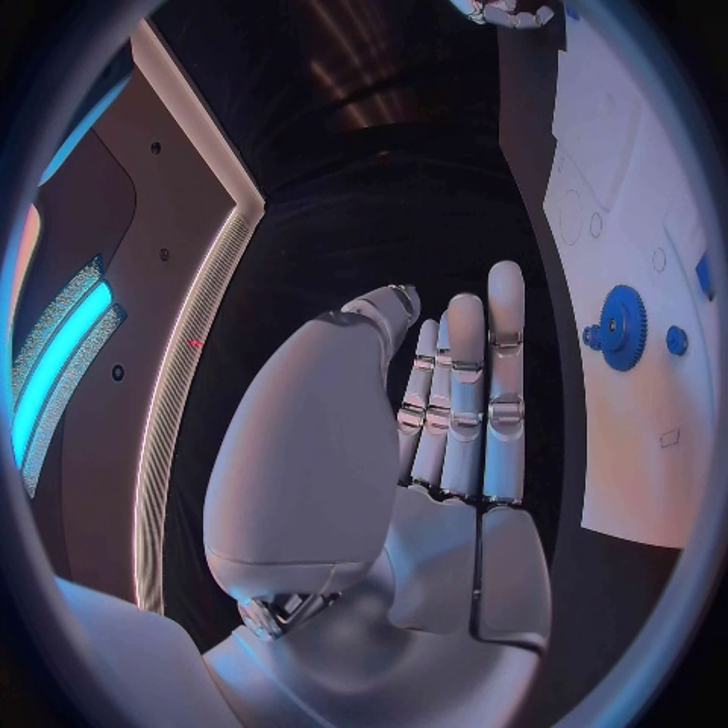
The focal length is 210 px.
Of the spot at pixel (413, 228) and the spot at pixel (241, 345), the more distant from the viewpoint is the spot at pixel (241, 345).
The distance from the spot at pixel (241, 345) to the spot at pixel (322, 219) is 72 centimetres.
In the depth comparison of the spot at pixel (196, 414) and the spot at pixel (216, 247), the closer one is the spot at pixel (196, 414).
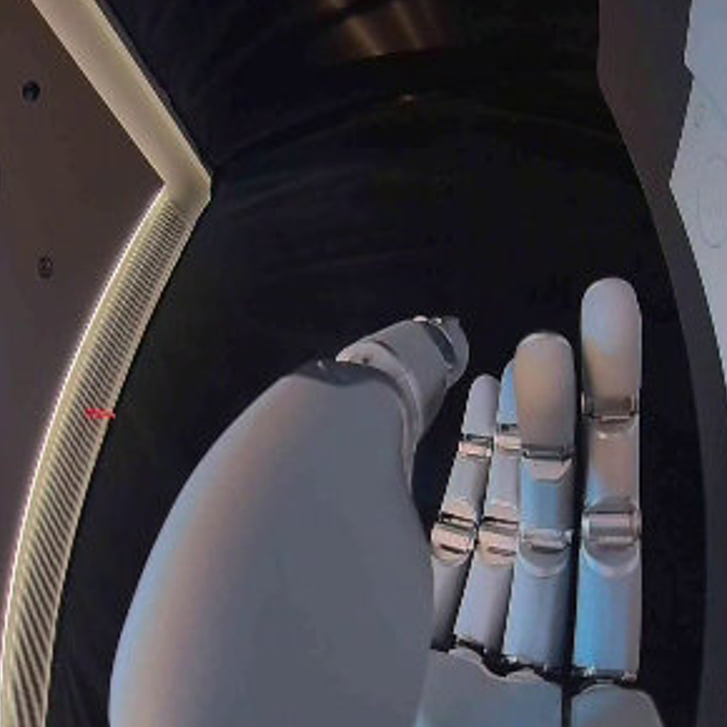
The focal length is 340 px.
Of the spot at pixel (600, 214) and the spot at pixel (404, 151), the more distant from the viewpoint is the spot at pixel (404, 151).
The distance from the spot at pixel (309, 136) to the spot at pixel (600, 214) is 119 centimetres.
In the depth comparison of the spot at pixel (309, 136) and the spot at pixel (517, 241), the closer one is the spot at pixel (517, 241).
